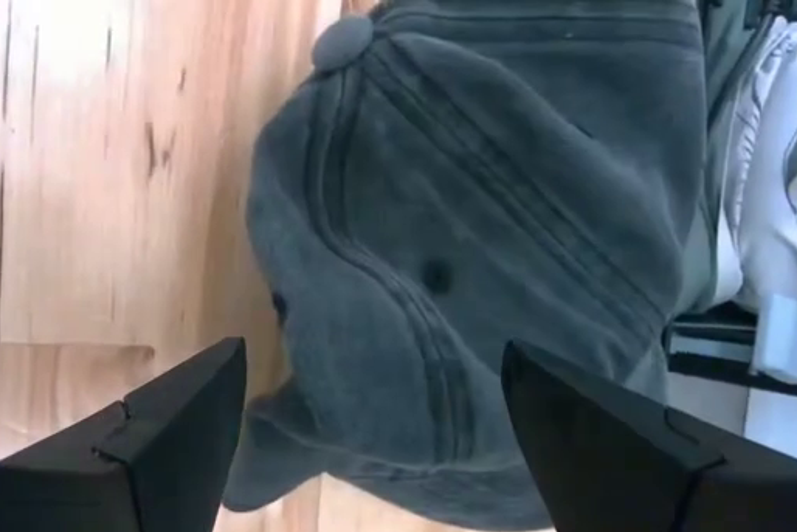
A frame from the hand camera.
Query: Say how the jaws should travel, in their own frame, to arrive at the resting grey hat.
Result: 46mm to the right; 39mm up; 35mm forward.
